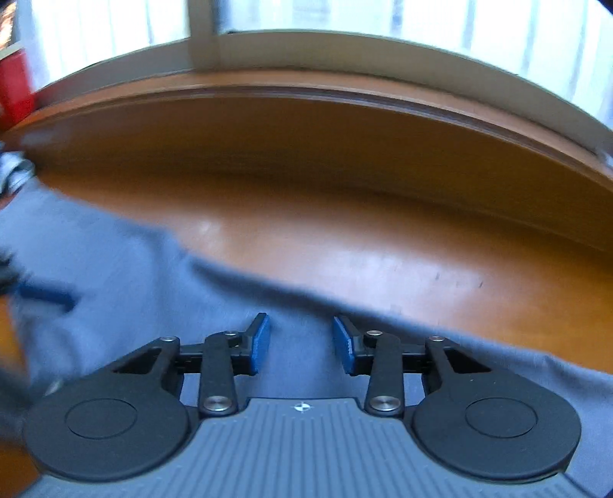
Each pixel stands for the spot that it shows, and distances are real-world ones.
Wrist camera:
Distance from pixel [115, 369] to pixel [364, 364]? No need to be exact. About 77 mm
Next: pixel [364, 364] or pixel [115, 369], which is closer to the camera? Pixel [115, 369]
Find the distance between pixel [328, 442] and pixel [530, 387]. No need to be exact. About 52 mm
